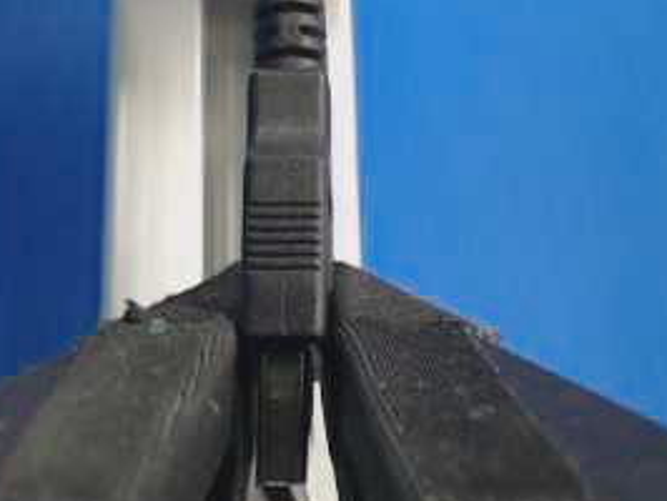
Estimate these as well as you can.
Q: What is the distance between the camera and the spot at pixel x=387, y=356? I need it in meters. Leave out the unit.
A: 0.116
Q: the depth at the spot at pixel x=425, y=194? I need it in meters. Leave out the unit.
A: 0.216
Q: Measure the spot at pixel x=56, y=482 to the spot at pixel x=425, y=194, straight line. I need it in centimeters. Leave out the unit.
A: 13.8
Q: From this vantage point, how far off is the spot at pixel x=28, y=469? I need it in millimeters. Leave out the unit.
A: 84
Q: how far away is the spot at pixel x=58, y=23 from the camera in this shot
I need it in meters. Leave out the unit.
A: 0.216
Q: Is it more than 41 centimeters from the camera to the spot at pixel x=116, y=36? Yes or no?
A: No
